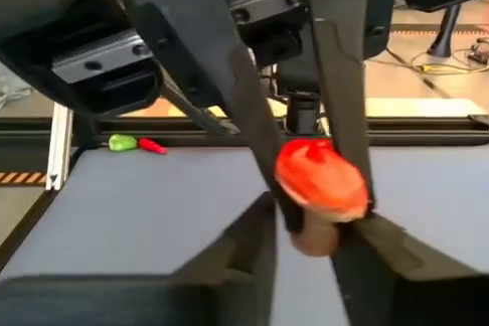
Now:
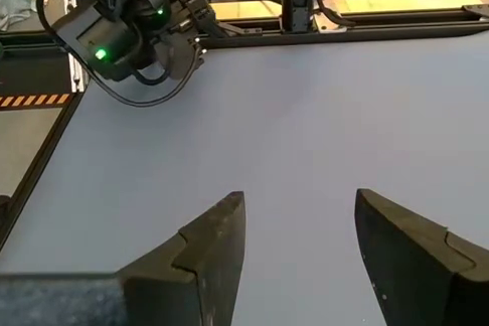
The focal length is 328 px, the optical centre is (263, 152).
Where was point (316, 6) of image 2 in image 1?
[322, 110]
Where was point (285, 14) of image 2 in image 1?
[290, 115]
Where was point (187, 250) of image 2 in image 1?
on the gripper
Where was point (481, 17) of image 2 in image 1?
out of view
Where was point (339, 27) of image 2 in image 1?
hidden
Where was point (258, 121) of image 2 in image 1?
hidden
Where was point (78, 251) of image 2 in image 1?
out of view
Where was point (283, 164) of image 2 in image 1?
[291, 300]
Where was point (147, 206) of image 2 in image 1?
out of view
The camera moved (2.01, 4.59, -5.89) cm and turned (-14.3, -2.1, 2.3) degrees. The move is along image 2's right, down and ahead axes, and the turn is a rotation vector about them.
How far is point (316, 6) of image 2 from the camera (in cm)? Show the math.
Same point in image 1: (322, 110)
Lens distortion: small
Without the rotation = (322, 110) rotated by (14.3, 2.1, -2.3) degrees = (335, 19)
Shift in x = 335 - 316 = 19 px
Pixels from centre = 335 - 263 = 72 px
Depth = (focal length · move right - pixels from centre · move ahead) / shift = (328 · 2.01 - 72 · (-5.89)) / 19 = (659.28 - (-424.08)) / 19 = 1083.36 / 19 = 57.0 cm
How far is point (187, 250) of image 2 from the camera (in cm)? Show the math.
Same point in image 1: it moves with the camera, so can't triangulate
Depth ≈ 6.7 cm
